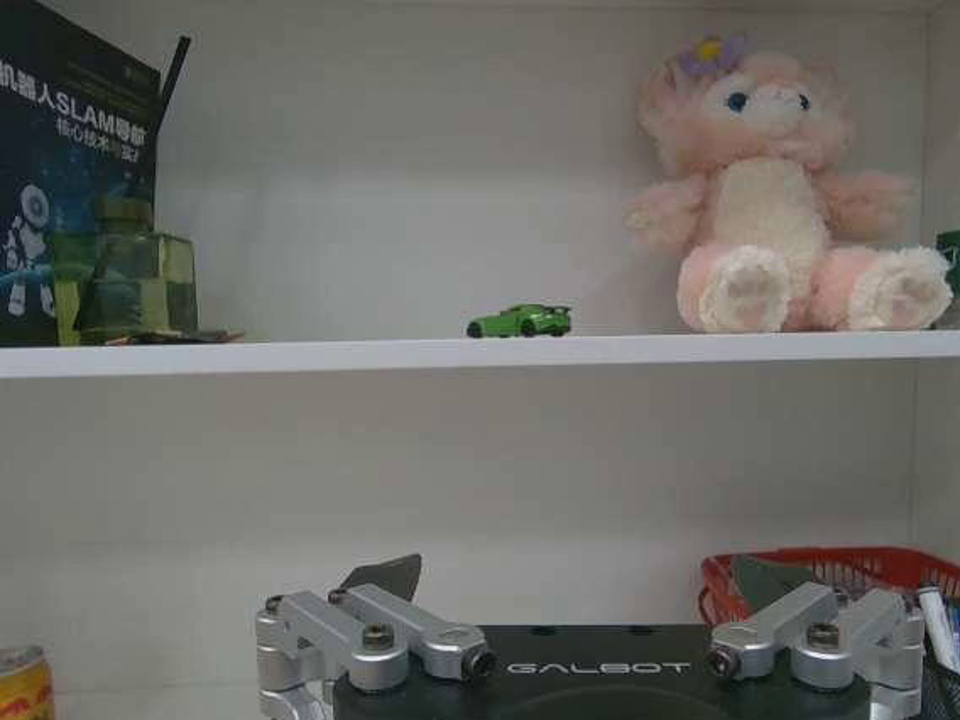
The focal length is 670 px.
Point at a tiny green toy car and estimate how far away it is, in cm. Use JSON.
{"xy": [528, 320], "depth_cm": 46.7}
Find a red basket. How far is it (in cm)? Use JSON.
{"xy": [862, 567], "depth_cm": 72.3}
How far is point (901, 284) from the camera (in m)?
0.474
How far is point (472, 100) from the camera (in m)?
0.646
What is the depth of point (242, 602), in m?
0.681
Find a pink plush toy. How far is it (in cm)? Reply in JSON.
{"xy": [752, 130], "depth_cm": 55.4}
